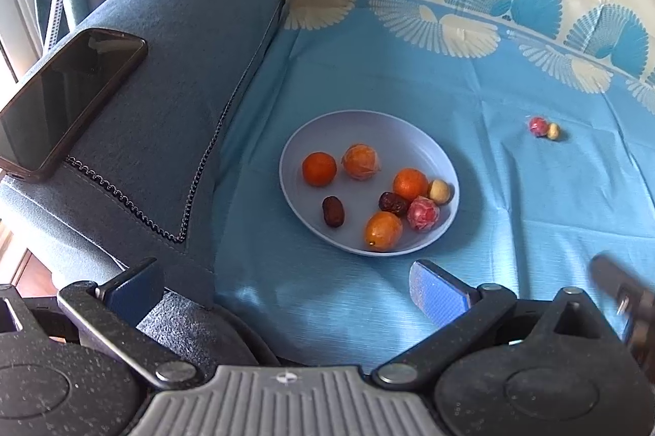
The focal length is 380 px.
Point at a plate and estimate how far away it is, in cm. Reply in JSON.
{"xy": [300, 142], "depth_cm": 41.9}
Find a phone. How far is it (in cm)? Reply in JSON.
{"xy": [64, 98], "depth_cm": 24.7}
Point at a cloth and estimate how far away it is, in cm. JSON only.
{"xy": [477, 147], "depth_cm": 45.5}
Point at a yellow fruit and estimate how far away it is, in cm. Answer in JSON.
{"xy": [553, 131], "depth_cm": 45.6}
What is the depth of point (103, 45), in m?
0.290
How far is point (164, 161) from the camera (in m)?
0.298
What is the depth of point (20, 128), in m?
0.222
